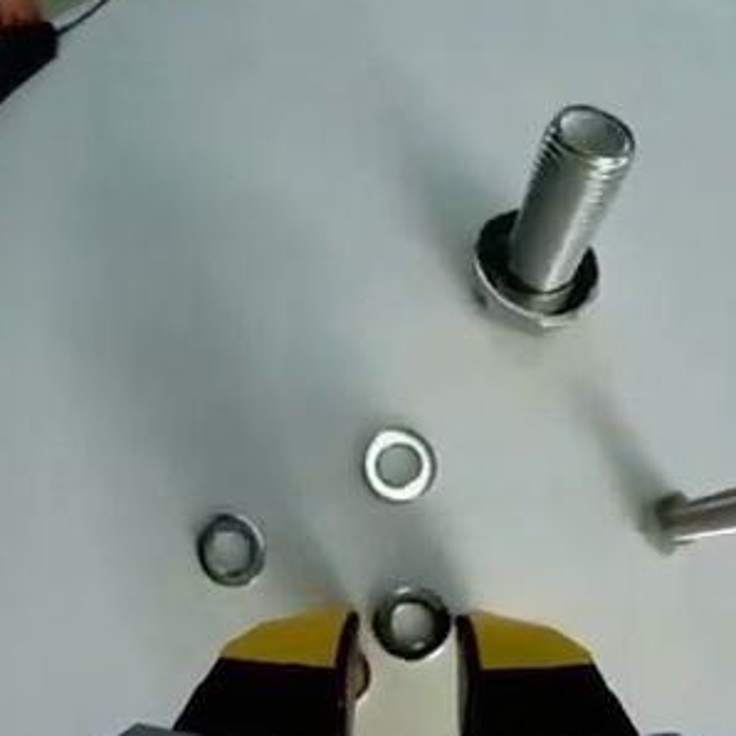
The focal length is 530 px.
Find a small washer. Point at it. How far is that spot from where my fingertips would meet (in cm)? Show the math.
Where the fingertips would meet: at (400, 629), depth: about 12.5 cm
Small washer: at (396, 438), depth: about 13.9 cm
Forward = object depth - fingertip depth = 13.9 - 12.5 = 1.4 cm
Right of the fingertips: about -0.1 cm
Down from the fingertips: about -4.9 cm
Straight-line distance = sqrt(forward^2 + right^2 + down^2) = sqrt(1.4^2 + (-0.1)^2 + (-4.9)^2) = 5.1 cm
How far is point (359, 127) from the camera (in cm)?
17.7
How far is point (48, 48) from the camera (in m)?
0.203
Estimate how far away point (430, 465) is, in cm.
13.6
